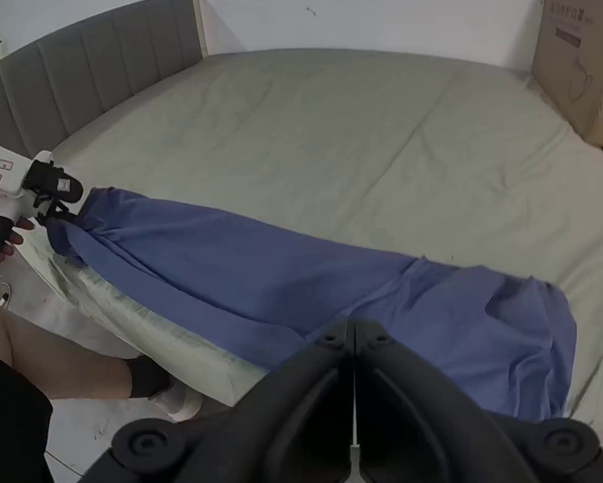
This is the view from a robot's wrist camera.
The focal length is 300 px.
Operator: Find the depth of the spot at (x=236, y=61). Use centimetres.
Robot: 106.6cm.
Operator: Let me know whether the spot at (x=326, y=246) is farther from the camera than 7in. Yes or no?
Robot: Yes.
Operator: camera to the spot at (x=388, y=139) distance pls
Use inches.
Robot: 19.7in.
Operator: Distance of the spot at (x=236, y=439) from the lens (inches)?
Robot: 2.2in.
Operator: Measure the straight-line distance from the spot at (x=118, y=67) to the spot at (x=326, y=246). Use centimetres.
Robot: 112.3cm.
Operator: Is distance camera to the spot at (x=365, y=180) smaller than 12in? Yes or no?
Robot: No.
